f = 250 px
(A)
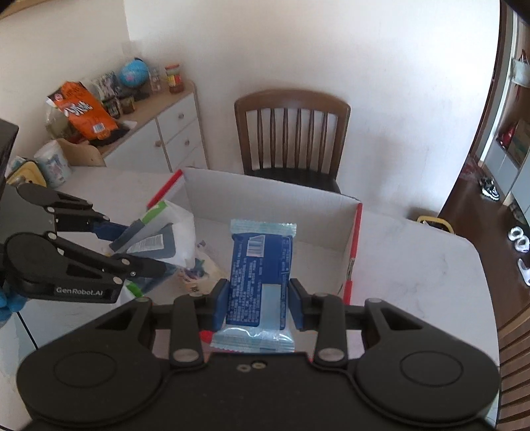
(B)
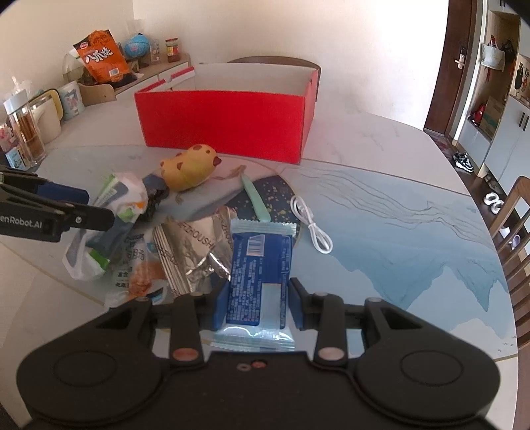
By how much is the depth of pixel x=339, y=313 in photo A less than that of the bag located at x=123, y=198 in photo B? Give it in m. 0.105 m
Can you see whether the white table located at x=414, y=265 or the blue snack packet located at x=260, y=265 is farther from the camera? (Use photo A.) The white table
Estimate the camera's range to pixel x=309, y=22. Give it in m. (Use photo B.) ~0.830 m
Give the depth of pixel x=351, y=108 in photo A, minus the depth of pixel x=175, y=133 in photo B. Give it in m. 0.506 m
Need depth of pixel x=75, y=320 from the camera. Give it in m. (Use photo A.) ~0.305 m
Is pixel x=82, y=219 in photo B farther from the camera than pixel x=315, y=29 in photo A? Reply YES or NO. NO
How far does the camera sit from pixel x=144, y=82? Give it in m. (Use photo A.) ~0.939 m
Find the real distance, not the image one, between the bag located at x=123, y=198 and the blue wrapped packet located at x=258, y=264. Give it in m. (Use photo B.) ~0.128 m
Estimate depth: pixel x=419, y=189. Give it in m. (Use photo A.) ~1.026 m
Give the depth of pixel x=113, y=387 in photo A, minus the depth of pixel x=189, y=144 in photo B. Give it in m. -0.344 m
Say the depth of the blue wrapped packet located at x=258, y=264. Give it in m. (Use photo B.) ~0.151 m
